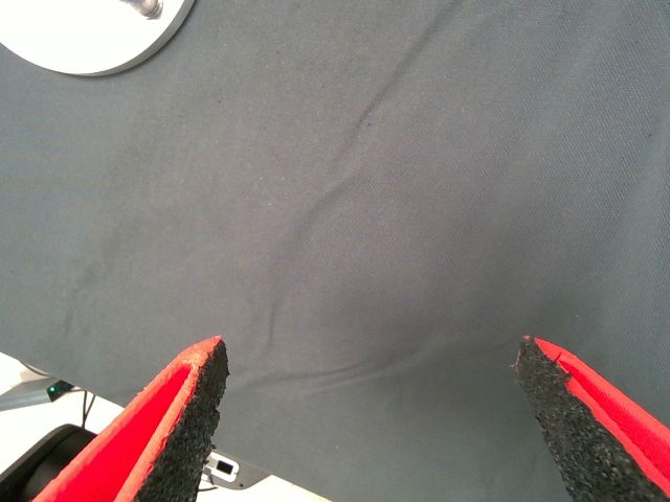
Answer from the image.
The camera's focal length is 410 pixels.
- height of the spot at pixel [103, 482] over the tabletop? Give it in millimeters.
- 153 mm
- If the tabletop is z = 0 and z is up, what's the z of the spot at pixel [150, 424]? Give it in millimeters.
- 142 mm
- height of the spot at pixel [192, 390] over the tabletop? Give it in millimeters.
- 134 mm
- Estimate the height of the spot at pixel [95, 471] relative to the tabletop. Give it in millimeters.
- 153 mm
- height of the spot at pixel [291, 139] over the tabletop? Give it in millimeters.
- 0 mm
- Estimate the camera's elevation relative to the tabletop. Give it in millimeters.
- 198 mm
